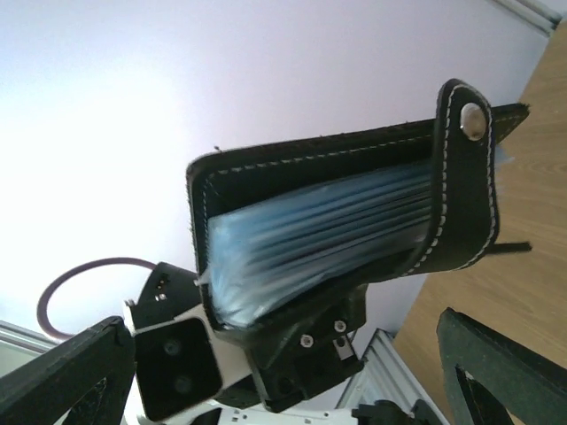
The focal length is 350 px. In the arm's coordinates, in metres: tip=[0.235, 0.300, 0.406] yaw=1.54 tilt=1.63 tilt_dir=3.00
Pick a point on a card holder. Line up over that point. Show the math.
Card holder: at (231, 181)
Spot straight below the gripper: (286, 332)
Error right in the image ≈ 0.034 m (measured in the arm's xy plane; from this camera angle, the point appears left of the landing spot)
Error up in the image ≈ -0.005 m (measured in the arm's xy plane; from this camera angle, the point appears above the landing spot)
Image right, in the arm's axes = (cos(yaw), sin(yaw)) = (cos(1.54), sin(1.54)) = (0.031, 1.000)
Image up, in the arm's axes = (-sin(yaw), cos(yaw)) = (-1.000, 0.031)
Move = error right × image right + error up × image up = 0.034 × (0.031, 1.000) + (-0.005) × (-1.000, 0.031) = (0.006, 0.034) m
New position = tip + move = (0.235, 0.300) + (0.006, 0.034) = (0.241, 0.334) m
Distance to move = √(0.006² + 0.034²) = 0.035 m
Lined up before moving (within 0.02 m)? 0.035 ≥ 0.02, so no
